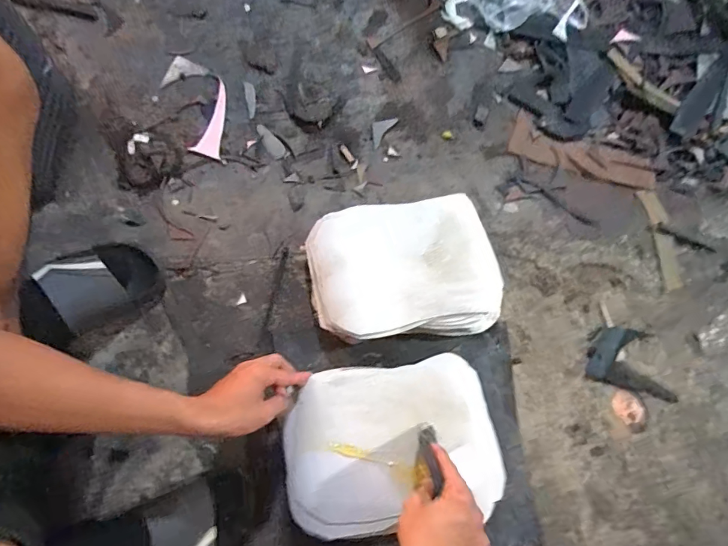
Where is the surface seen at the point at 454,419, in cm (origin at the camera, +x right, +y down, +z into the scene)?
(11.8, 19.1, 55.8)

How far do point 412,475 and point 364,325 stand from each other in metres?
0.193

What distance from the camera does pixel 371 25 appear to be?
2.741ft

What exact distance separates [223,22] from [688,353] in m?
0.985

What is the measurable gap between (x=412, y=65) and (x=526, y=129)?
0.816ft

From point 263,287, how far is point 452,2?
26.75 inches

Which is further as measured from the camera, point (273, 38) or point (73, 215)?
point (273, 38)

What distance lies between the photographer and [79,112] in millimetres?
753

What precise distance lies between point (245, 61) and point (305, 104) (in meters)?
0.145

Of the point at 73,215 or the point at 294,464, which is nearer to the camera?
the point at 294,464

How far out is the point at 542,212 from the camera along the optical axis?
711 mm

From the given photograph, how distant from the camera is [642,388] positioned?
25.39 inches

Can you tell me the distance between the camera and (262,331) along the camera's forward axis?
621 mm

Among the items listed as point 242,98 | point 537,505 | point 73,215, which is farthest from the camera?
point 242,98

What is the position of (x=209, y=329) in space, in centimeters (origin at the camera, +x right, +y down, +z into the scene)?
(-22.2, 8.1, 61.7)

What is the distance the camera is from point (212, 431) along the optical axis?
1.461ft

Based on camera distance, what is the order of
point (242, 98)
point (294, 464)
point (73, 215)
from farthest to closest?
1. point (242, 98)
2. point (73, 215)
3. point (294, 464)

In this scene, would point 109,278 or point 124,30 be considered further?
point 124,30

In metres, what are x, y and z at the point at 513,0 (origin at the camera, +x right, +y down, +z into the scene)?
(0.290, -0.528, 0.833)

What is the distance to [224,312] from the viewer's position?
624mm

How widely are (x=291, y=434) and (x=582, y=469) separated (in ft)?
1.357

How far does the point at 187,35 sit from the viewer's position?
805 mm

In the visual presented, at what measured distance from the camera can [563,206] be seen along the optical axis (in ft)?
2.366
